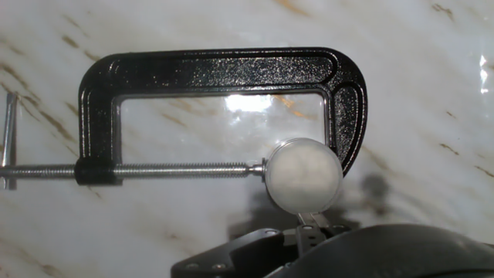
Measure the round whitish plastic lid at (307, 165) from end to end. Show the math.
True size ≈ 6.6 cm
Opposite edges: (285, 210), (319, 142)
Size in pixels = √((319 − 285)² + (210 − 142)²) = 76 px
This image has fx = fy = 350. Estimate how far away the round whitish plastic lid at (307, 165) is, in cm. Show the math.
Distance from the camera = focal length × true size / size in pixels = 350 × 6.6 / 76 = 30.4 cm
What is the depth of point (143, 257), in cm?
37.7
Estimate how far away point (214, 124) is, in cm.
37.5
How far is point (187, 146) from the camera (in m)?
0.375
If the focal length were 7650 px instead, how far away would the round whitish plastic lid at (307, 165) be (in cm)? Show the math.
Distance from the camera = focal length × true size / size in pixels = 7650 × 6.6 / 76 = 664.3 cm
